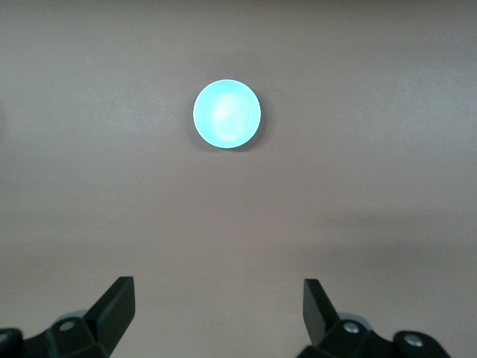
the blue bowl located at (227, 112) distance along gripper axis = 15.8 inches
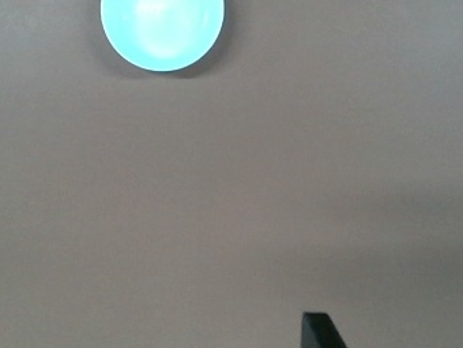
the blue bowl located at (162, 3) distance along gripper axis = 15.8 inches
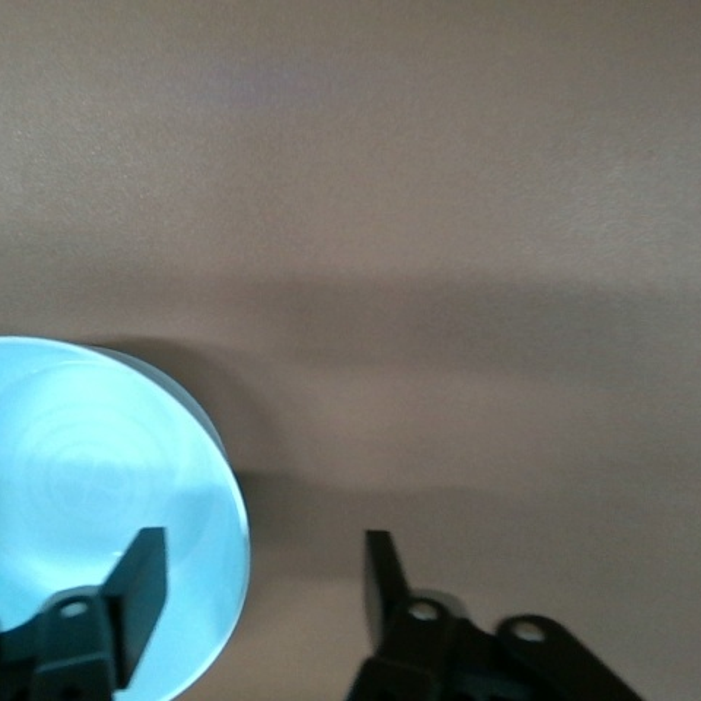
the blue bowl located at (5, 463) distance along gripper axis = 1.0 inches
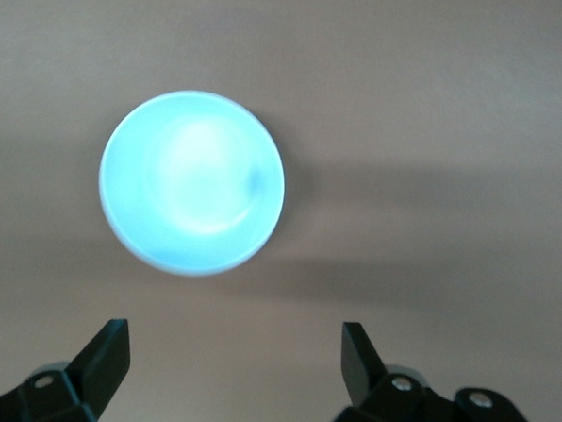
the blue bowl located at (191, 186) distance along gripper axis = 4.7 inches
